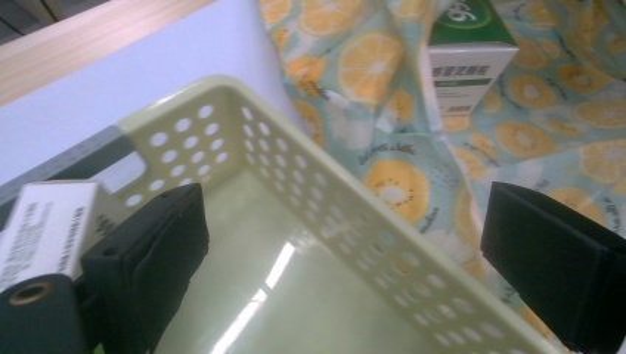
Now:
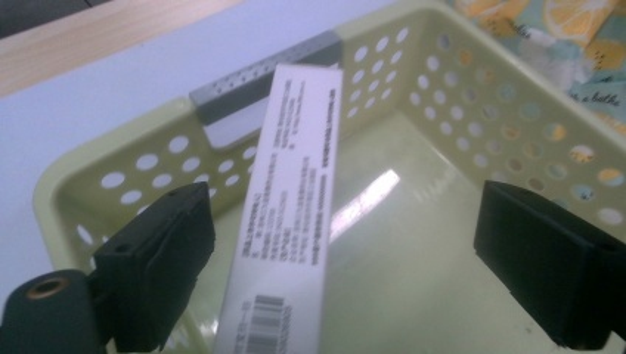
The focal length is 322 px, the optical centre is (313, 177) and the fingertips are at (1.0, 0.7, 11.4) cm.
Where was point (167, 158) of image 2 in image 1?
out of view
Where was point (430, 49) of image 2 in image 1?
[241, 119]
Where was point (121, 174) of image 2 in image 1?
out of view
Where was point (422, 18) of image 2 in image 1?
[220, 95]
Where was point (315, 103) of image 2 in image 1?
[56, 228]
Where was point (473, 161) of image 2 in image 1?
[307, 216]
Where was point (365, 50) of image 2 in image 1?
[163, 135]
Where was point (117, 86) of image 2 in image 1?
out of view
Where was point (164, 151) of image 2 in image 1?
out of view
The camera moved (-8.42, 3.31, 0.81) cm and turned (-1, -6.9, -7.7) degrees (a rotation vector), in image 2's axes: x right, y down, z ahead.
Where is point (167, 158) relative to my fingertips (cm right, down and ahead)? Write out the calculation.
Match in image 1: out of view, so can't triangulate
Depth by eye ~ 14.3 cm
Right of the camera = (x - centre x) * depth / focal length = (167 - 313) * 14.3 / 322 = -6.5 cm
Down from the camera = (y - centre y) * depth / focal length = (158 - 177) * 14.3 / 322 = -0.8 cm
Offset = (right, down, depth) - fingertips = (-6.5, -0.8, 14.3) - (1.0, 0.7, 11.4) = (-7.5, -1.5, 2.9) cm
If I closed now, would that point be between the fingertips? no
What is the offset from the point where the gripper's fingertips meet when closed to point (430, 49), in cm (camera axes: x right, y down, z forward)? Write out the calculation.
Match in image 1: (241, 119)
Lens distortion: small
Corrected for the turn = (241, 119) rotated by (1, 6.9, 7.7) degrees = (289, 108)
Parallax in x = 289 - 430 = -141 px
Pixels from centre = 289 - 313 = -24 px
Depth = (focal length * move right - pixels from centre * move ahead) / parallax = (322 * (-8.42) - (-24) * 0.81) / (-141) = (-2711.24 - (-19.44)) / (-141) = -2691.8 / (-141) = 19.1 cm
Right of the camera = (x - centre x) * depth / focal length = (430 - 313) * 19.1 / 322 = 6.9 cm
Down from the camera = (y - centre y) * depth / focal length = (49 - 177) * 19.1 / 322 = -7.6 cm
Offset = (right, down, depth) - fingertips = (6.9, -7.6, 19.1) - (1.0, 0.7, 11.4) = (5.9, -8.3, 7.7) cm
If I closed now, would that point be between the fingertips? no
